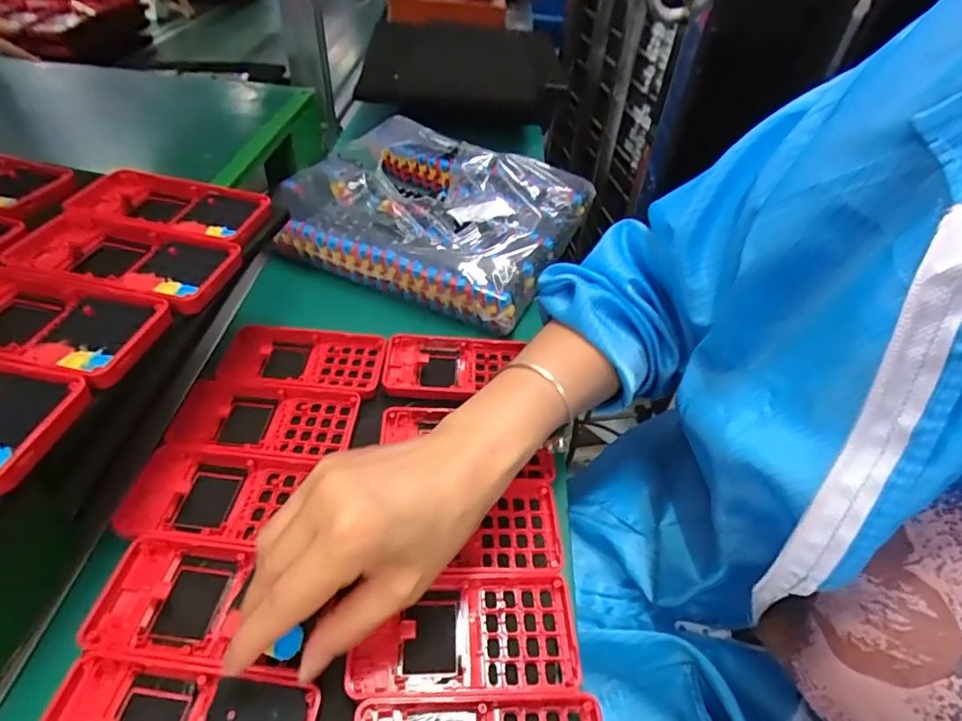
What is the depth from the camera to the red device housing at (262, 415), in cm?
37.6
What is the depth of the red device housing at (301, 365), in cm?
42.2
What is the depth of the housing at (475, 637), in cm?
28.7
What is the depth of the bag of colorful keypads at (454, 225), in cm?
58.5
